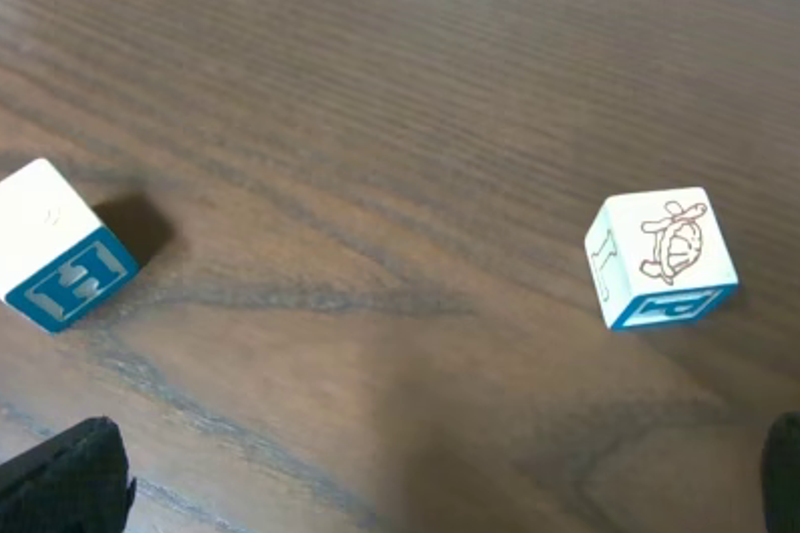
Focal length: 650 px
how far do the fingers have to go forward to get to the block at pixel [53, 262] Roughly 76 millimeters ahead of the tips.
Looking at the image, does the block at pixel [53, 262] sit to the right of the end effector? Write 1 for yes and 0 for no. 0
